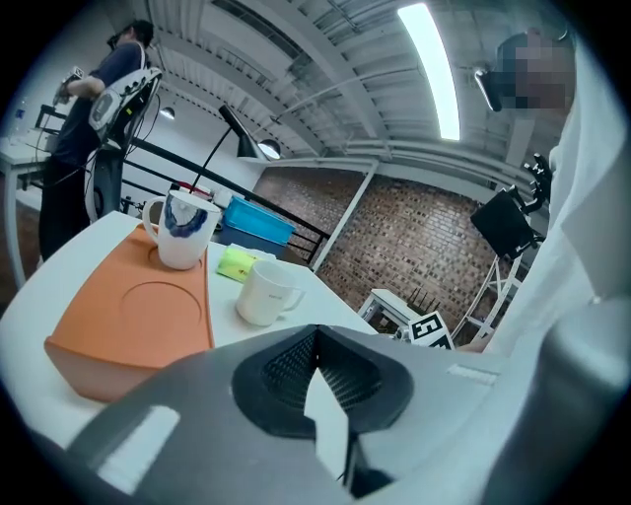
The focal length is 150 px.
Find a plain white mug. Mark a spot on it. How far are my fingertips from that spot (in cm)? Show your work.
Where the fingertips would meet: at (326, 320), depth ≈ 11.0 cm
Plain white mug: at (268, 288), depth ≈ 22.9 cm
Ahead = object depth - fingertip depth = 22.9 - 11.0 = 11.9 cm
Right of the fingertips ≈ -8.3 cm
Down from the fingertips ≈ 0.5 cm
Distance = √(ahead² + right² + down²) = √(11.9² + (-8.3)² + 0.5²) = 14.5 cm
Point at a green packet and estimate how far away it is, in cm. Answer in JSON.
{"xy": [235, 263], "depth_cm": 32.7}
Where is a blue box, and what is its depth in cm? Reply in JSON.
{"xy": [244, 216], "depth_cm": 75.9}
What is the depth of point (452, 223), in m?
1.558
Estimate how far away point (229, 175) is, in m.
4.277
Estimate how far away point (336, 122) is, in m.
2.264
